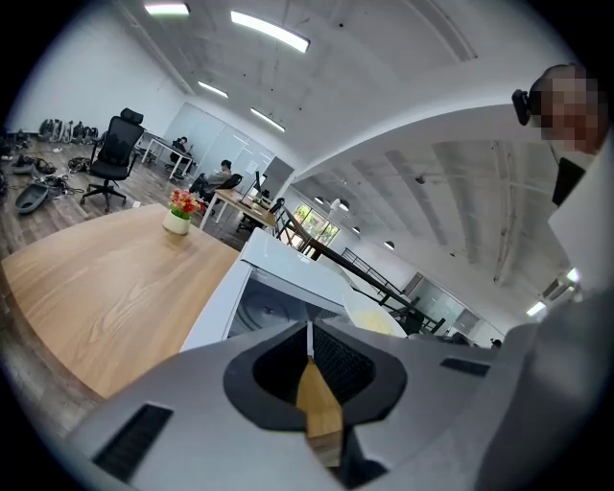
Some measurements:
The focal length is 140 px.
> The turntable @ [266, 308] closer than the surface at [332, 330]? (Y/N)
N
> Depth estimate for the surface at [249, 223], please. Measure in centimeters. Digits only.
314
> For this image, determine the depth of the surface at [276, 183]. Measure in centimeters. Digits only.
479
